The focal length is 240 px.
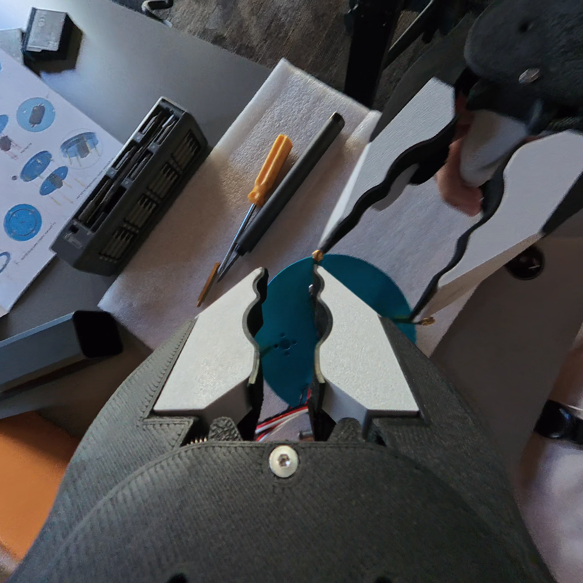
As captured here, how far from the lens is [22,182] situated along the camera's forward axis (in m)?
0.258

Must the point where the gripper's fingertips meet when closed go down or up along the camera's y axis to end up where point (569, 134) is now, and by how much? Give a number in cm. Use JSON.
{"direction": "up", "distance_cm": 5.2}

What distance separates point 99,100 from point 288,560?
1.316 ft

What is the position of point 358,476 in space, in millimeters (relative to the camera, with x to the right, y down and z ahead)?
(13, 36, 48)

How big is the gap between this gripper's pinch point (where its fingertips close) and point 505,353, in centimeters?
20.6

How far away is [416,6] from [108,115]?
120.2cm

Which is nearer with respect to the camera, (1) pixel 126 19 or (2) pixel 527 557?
(2) pixel 527 557

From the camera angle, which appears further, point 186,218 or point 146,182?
point 186,218

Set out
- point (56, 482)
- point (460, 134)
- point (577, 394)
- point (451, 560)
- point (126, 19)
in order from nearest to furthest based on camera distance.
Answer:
point (451, 560), point (460, 134), point (56, 482), point (577, 394), point (126, 19)

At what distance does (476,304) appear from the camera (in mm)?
217

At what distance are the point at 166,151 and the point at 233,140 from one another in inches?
2.64

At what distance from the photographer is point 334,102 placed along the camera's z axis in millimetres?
245

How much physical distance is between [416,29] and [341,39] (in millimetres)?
338

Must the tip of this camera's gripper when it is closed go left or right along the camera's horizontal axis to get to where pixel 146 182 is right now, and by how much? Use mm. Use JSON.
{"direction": "left", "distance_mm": 128}

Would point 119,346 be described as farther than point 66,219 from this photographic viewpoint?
No

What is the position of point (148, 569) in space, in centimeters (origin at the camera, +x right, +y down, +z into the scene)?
(-2.2, 4.3, 3.8)

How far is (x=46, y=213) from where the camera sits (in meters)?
0.255

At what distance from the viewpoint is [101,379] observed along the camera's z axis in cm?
23.6

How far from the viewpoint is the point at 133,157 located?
0.216 metres

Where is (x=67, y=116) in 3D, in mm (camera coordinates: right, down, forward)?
(-243, -190, 266)

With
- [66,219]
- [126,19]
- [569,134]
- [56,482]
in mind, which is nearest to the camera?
[569,134]

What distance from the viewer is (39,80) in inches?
10.58

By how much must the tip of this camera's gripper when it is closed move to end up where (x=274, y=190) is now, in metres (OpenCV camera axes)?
(-0.016, -0.084, 0.085)

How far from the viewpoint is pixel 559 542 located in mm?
193

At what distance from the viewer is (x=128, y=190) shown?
0.212 metres

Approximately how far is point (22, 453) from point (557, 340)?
0.449 m

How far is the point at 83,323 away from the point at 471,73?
31.0 cm
